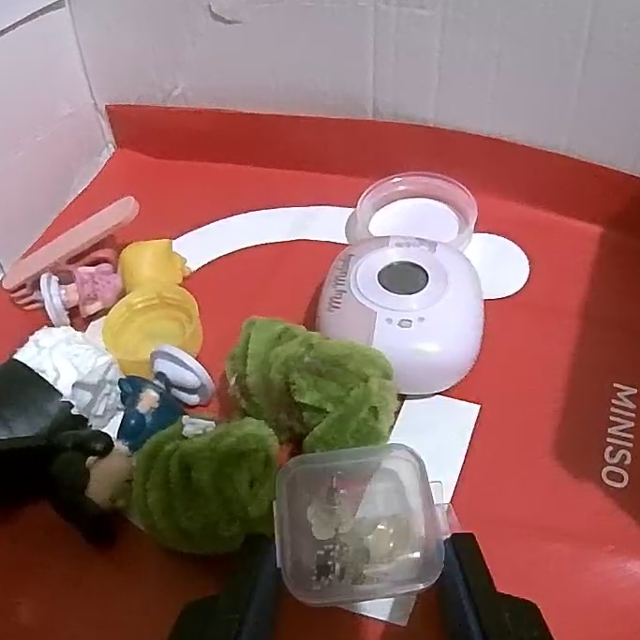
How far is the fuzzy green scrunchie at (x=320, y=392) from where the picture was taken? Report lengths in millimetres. That's 128 mm.
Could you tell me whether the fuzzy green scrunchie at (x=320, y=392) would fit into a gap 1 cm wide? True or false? False
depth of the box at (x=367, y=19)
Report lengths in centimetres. About 16.6 cm.
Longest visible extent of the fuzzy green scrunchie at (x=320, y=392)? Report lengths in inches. Roughly 1.7 in.
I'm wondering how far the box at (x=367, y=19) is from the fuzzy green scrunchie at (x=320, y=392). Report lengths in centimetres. About 13.5 cm.
